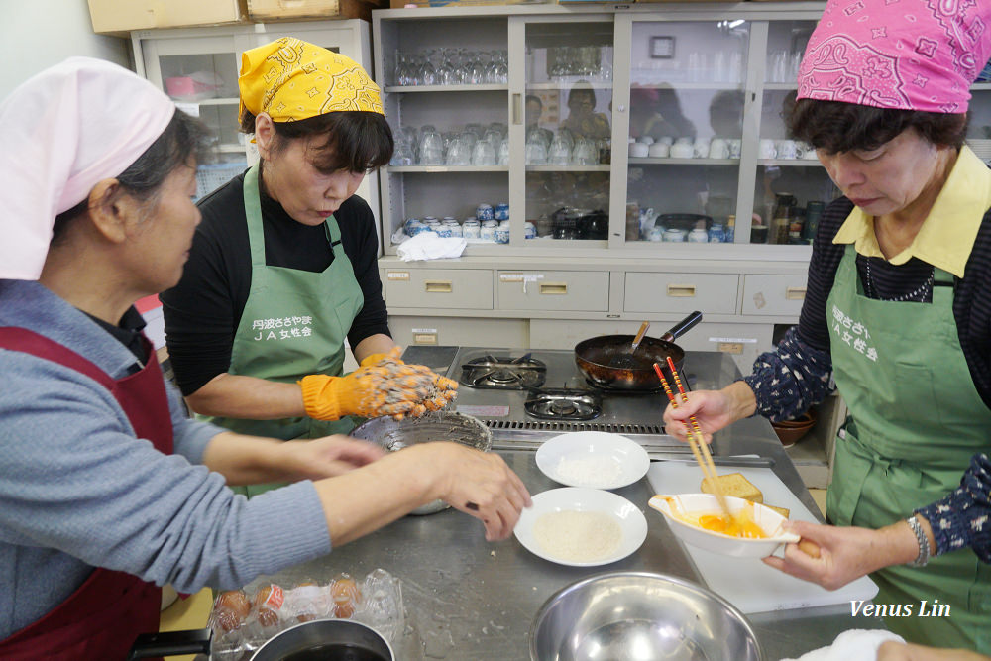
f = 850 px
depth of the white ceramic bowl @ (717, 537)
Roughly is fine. 3 ft
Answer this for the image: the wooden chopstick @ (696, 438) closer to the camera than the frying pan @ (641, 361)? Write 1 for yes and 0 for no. 1
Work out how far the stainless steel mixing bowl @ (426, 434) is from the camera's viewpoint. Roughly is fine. 4 ft
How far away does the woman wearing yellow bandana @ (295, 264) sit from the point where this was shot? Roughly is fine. 5 ft
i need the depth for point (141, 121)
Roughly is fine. 3 ft
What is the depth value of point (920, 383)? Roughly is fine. 4 ft
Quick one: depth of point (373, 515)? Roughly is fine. 3 ft
